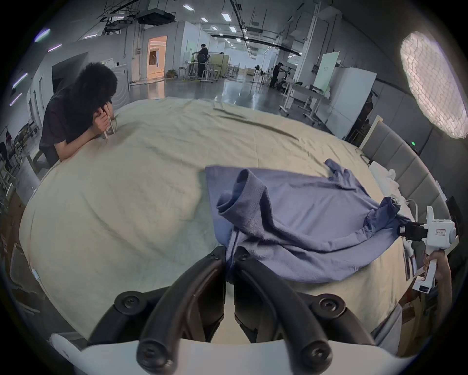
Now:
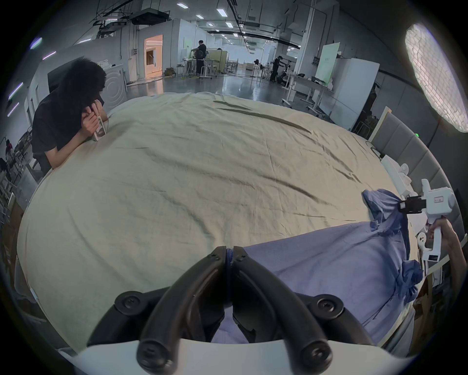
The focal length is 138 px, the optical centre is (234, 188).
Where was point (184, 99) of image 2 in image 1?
[187, 105]
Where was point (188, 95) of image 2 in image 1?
[190, 101]
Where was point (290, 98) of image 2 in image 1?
[288, 105]
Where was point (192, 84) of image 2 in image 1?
[193, 87]
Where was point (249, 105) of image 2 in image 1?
[245, 113]
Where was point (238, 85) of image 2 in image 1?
[238, 90]
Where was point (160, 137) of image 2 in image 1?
[166, 139]
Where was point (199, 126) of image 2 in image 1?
[200, 132]
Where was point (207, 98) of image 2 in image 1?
[208, 105]
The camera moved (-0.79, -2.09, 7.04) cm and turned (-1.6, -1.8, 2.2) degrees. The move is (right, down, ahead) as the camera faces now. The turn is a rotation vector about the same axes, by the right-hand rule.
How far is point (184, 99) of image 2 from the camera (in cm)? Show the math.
In image 1: (187, 105)
Lens distortion: too large to triangulate
Depth by eye ≈ 59.2 cm
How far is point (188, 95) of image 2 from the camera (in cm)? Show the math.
In image 1: (190, 101)
Lens distortion: too large to triangulate
Depth by eye ≈ 65.2 cm
